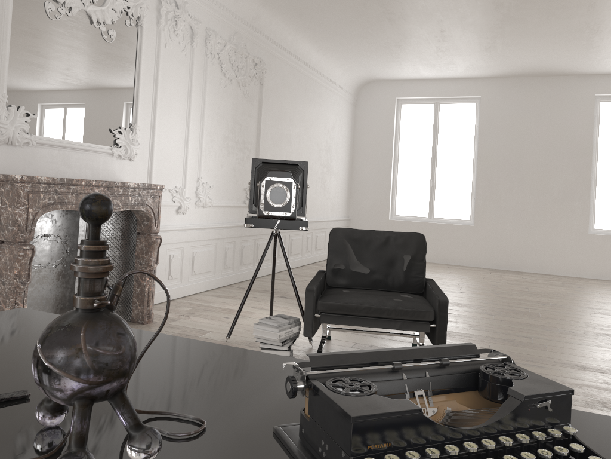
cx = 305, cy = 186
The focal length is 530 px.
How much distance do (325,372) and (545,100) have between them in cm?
1081

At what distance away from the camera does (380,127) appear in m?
11.5

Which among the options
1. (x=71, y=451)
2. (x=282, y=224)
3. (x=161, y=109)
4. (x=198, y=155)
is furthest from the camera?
(x=198, y=155)

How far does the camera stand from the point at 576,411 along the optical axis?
86 centimetres

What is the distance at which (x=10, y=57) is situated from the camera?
151 inches

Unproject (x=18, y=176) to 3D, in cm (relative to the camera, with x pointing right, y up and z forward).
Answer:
(-186, 7, 341)

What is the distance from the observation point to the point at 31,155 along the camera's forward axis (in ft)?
13.2

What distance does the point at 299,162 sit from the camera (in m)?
4.71

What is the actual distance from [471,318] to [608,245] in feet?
18.3

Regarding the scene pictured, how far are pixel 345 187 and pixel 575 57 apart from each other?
16.2 ft

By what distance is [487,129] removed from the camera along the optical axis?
10.6 m

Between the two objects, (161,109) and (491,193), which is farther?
(491,193)

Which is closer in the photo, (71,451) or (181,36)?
(71,451)

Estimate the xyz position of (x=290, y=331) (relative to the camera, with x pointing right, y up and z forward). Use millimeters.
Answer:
(-103, -975, 3558)

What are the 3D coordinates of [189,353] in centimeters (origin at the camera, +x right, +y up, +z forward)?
(-23, -33, 104)

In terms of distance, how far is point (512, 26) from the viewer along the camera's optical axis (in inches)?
298

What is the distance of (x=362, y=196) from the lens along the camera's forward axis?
37.9ft

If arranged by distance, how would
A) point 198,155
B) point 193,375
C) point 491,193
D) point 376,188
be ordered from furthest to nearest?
point 376,188
point 491,193
point 198,155
point 193,375

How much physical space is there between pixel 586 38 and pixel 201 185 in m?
6.12

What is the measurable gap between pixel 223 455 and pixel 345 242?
3775 mm

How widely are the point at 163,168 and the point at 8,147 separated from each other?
1.82 metres

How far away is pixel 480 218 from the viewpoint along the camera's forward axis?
10.6 meters

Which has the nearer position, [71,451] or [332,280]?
[71,451]
